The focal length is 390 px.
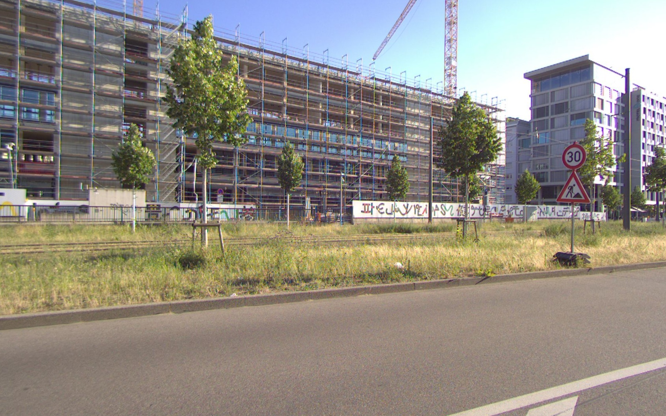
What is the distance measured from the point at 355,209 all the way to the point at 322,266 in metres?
39.6

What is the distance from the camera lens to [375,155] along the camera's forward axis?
191 feet

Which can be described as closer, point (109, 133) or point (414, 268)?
point (414, 268)

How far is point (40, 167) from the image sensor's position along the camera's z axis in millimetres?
35764

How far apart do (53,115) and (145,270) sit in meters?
37.8

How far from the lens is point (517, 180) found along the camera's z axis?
44215 mm

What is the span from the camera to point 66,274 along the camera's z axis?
6.97 meters

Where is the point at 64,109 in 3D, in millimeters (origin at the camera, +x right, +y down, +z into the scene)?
(-25567, -9017, 36237)

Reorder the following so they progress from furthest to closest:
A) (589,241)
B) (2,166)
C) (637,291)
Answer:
1. (2,166)
2. (589,241)
3. (637,291)

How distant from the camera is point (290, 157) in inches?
1082

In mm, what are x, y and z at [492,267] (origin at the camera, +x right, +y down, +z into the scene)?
(3339, 1206, 8240)

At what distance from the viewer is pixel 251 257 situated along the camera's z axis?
8.83m

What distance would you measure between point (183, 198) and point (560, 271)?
3879cm

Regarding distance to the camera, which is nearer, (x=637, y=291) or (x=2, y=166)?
(x=637, y=291)

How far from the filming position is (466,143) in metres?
15.0

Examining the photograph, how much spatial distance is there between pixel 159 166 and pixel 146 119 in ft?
16.3

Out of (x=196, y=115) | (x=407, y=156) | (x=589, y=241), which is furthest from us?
(x=407, y=156)

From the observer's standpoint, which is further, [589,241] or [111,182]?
[111,182]

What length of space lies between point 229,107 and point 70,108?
3541 centimetres

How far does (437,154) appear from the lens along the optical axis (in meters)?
15.0

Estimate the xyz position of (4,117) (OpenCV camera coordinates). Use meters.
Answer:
(-29.66, -7.89, 34.28)

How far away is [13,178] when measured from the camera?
3404cm

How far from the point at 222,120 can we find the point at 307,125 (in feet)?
142
